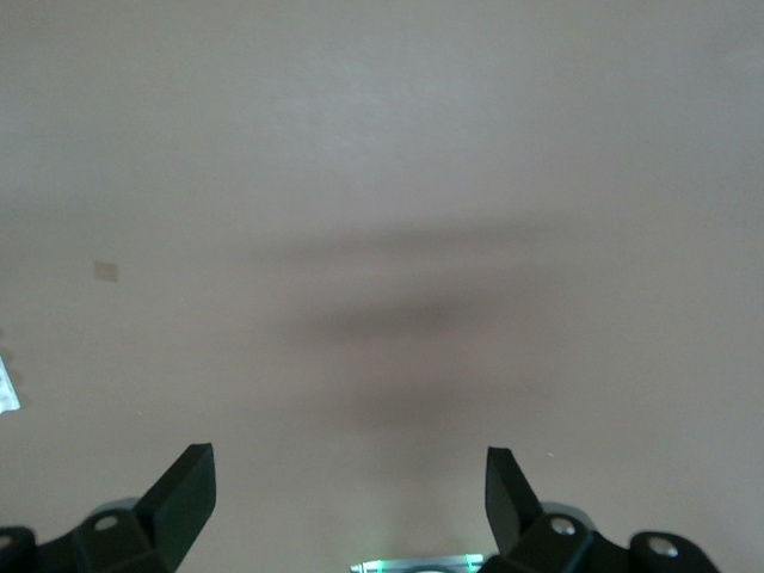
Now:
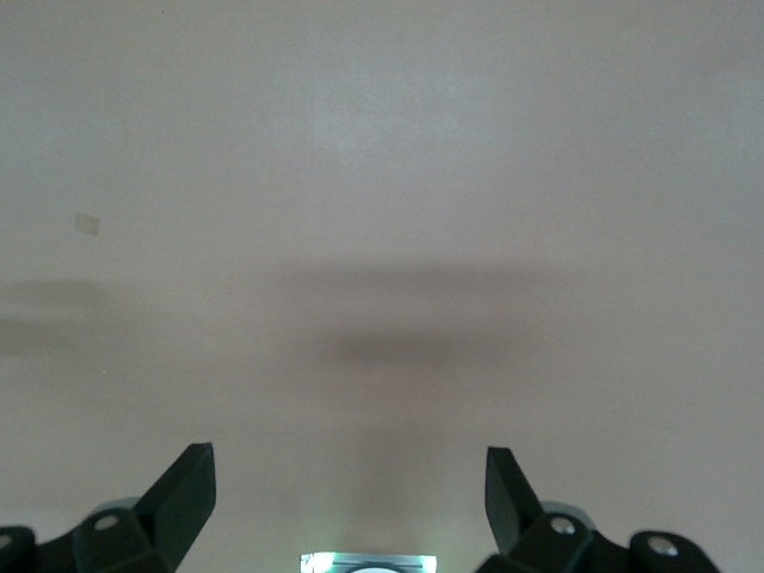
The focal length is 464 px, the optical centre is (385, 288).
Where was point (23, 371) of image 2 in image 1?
[59, 420]
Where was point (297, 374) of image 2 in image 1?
[329, 394]
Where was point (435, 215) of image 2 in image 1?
[450, 226]
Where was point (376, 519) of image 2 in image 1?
[419, 524]
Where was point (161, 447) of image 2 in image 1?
hidden
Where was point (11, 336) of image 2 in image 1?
[43, 387]
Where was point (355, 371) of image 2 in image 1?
[385, 386]
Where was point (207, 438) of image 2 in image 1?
[246, 465]
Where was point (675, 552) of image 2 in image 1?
on the gripper
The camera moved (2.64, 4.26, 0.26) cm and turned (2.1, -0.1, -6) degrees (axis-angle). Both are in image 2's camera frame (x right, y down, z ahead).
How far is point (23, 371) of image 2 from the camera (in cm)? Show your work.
In image 1: (59, 420)
Lens distortion: small
Corrected for the turn = (59, 420) rotated by (-2.1, 0.1, 6) degrees = (44, 403)
Disparity in y = 403 - 371 = 32 px
Pixels from centre = 403 - 288 = 115 px
Depth = (focal length * move down - pixels from centre * move ahead) / disparity = (464 * 4.26 - 115 * 0.26) / 32 = (1976.64 - 29.9) / 32 = 1946.74 / 32 = 60.8 cm
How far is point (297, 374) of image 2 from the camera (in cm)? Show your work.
In image 1: (329, 394)
Lens distortion: small
Corrected for the turn = (329, 394) rotated by (-2.1, 0.1, 6) degrees = (318, 406)
Disparity in y = 406 - 374 = 32 px
Pixels from centre = 406 - 288 = 118 px
Depth = (focal length * move down - pixels from centre * move ahead) / disparity = (464 * 4.26 - 118 * 0.26) / 32 = (1976.64 - 30.68) / 32 = 1945.96 / 32 = 60.8 cm
